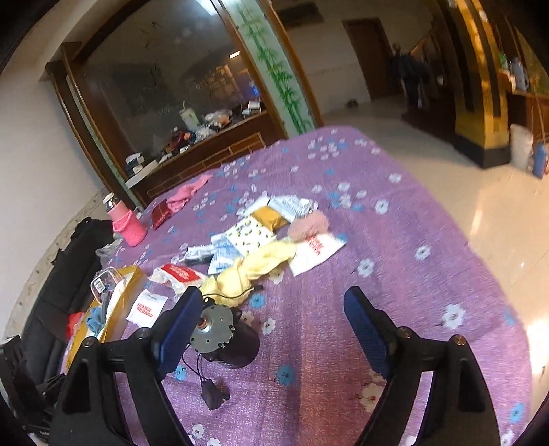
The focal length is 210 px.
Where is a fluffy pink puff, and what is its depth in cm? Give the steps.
Location: (308, 225)
Edge pixels: (287, 236), (328, 219)
Apparent size = √((328 − 287)² + (236 − 219)²) = 44 px
Actual size ≈ 6.1 cm
Depth = focal length × actual size / apparent size = 210 × 6.1 / 44 = 29.1 cm
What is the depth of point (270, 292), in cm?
25.8
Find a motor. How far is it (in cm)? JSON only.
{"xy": [223, 336], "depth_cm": 17.2}
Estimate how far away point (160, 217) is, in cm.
60.3
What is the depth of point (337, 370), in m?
0.153
